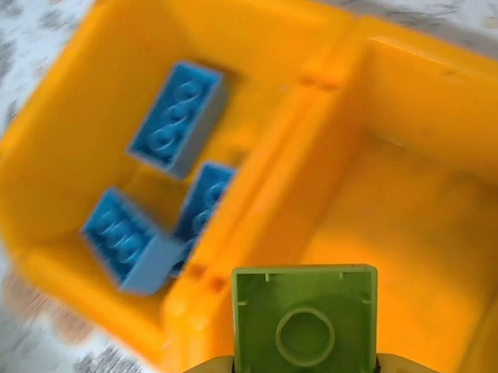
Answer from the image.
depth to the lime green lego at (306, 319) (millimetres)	83
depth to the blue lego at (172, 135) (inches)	9
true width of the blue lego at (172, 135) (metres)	0.04
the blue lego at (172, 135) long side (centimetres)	6
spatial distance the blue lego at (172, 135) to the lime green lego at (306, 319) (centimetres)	17
